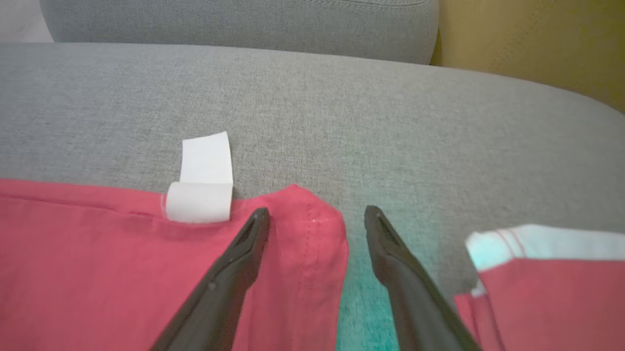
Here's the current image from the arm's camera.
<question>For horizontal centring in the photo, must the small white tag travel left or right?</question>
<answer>right</answer>
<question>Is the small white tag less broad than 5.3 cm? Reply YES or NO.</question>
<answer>YES.</answer>
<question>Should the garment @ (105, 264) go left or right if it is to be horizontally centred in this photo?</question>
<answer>right</answer>
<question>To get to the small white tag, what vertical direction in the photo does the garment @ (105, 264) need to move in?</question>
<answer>up</answer>
